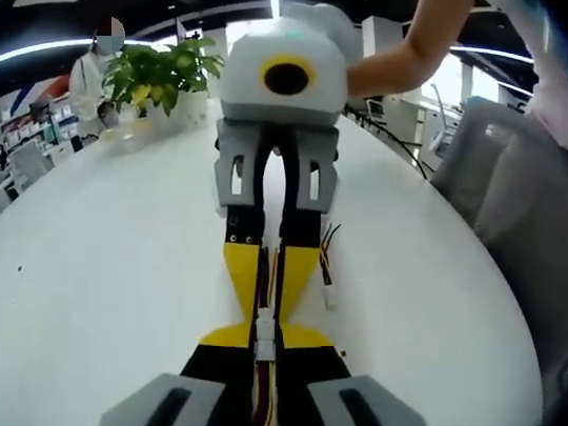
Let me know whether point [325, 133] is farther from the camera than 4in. Yes.
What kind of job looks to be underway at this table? It looks like thin wires with small plugs are being handled, perhaps to connect or disconnect them.
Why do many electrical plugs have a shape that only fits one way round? It stops them being plugged in backwards, which could connect the wrong wires and cause damage.
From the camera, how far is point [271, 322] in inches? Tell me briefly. Depth: 4.6in.
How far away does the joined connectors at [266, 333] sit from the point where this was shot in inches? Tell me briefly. It's 4.2in away.
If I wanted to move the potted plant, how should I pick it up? Hold it by its pot with both hands and keep it upright, rather than pulling on the leaves.
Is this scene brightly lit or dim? Brightly lit
